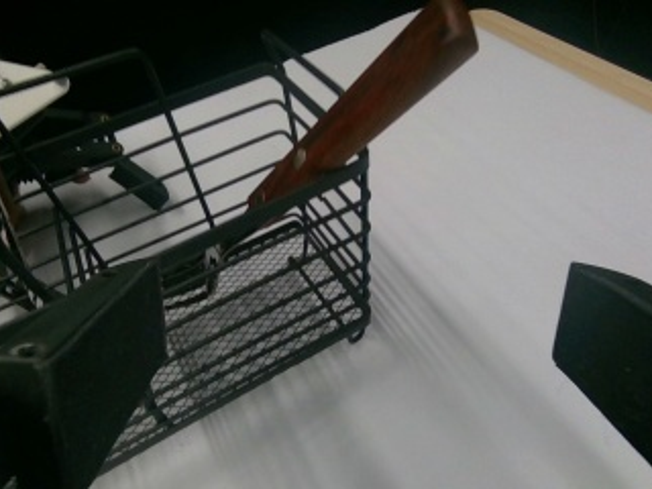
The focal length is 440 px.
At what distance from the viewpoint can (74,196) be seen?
1.067ft

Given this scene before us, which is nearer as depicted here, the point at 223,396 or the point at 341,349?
the point at 223,396

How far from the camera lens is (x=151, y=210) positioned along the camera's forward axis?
323mm

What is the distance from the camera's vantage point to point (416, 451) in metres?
0.205

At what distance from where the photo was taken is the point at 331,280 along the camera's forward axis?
0.251 metres

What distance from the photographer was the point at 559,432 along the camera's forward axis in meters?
0.206

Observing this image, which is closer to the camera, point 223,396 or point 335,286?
point 223,396

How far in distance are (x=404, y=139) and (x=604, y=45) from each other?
1.331 meters

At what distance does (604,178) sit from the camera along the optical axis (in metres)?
0.307

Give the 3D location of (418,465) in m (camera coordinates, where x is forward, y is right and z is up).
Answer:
(0.201, 0.042, -0.100)

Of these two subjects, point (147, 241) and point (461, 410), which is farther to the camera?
point (147, 241)

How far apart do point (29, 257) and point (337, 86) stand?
0.251m

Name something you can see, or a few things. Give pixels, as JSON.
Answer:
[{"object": "caddy", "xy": [292, 276]}]

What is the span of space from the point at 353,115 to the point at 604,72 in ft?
1.329

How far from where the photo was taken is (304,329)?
0.242m

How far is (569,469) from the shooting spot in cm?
19.6

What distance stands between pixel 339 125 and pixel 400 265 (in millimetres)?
158

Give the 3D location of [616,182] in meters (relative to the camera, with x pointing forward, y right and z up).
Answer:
(0.304, 0.197, 0.042)
